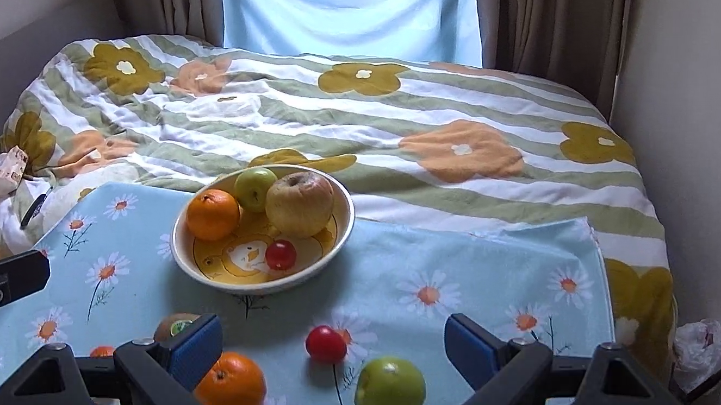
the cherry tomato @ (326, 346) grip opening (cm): 4
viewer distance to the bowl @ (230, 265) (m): 0.42
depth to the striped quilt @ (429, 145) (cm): 92
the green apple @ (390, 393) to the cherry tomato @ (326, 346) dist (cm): 8
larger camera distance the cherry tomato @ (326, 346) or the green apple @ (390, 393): cherry tomato
